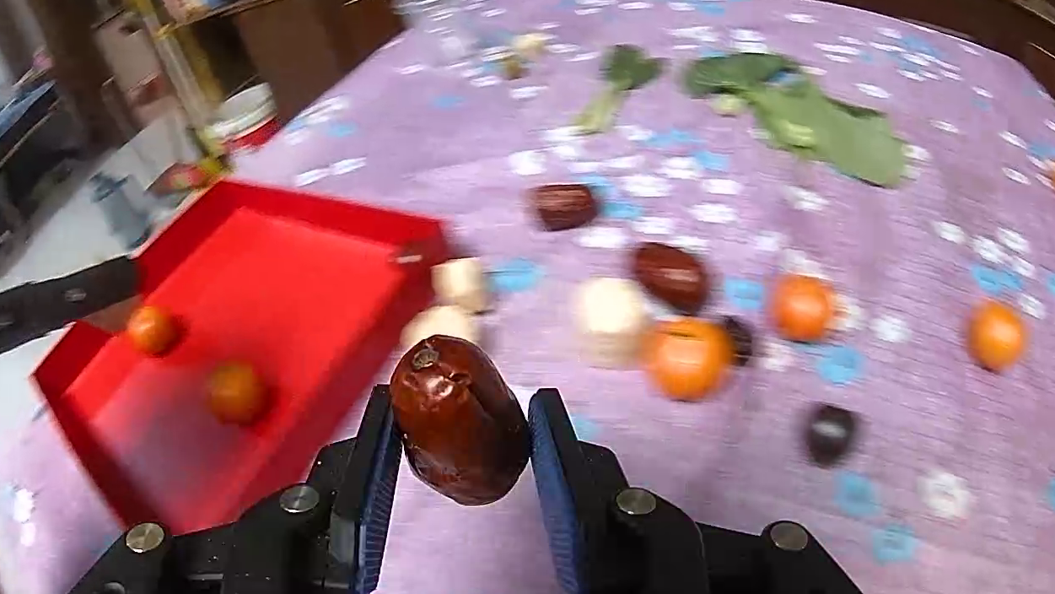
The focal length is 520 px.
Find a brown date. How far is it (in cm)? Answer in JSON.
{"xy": [460, 421], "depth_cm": 9.9}
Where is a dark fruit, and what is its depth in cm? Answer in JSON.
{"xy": [831, 429], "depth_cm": 16.1}
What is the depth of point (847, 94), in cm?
34.5
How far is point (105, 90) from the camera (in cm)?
289.1
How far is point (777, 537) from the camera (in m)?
0.061
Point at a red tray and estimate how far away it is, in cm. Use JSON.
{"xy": [306, 288], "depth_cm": 32.2}
